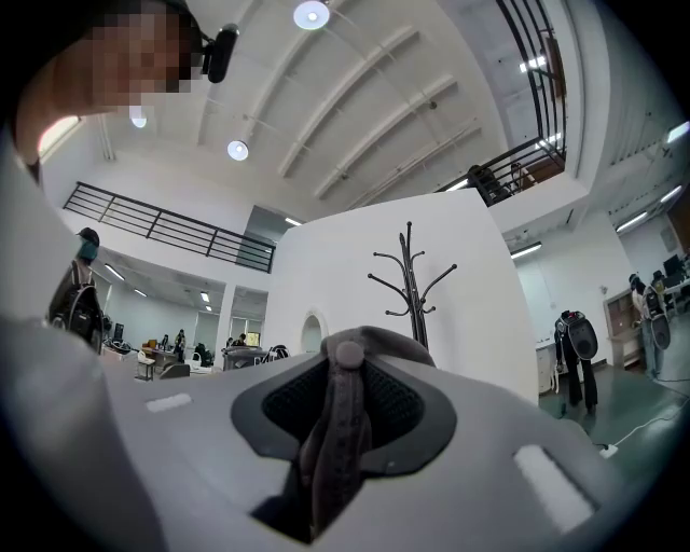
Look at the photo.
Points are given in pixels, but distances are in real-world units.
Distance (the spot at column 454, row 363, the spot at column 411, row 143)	5.6 m
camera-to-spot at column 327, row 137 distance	3.9 m
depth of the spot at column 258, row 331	6.0 m
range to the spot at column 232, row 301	3.2 m
